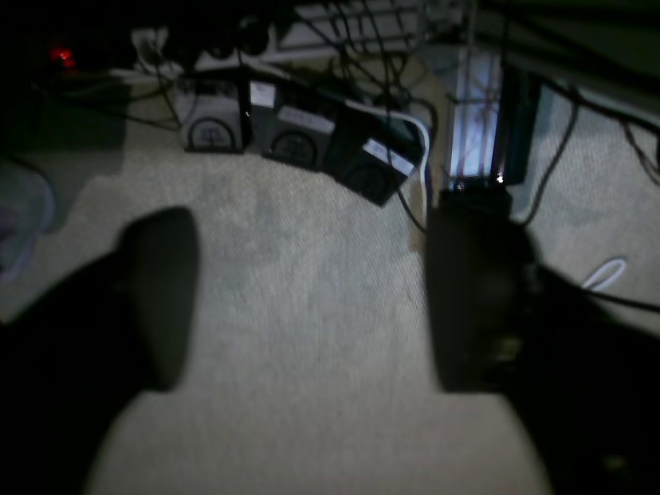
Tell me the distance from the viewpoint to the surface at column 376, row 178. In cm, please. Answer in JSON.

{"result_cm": 57.2}

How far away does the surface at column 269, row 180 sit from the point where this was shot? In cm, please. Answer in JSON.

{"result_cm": 63.8}

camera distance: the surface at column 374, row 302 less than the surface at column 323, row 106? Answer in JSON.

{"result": false}

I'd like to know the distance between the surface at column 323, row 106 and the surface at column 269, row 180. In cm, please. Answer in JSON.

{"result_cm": 14.9}

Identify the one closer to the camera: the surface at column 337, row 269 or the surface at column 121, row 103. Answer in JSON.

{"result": "surface at column 121, row 103"}

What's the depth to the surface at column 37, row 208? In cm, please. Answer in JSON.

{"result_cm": 60.7}

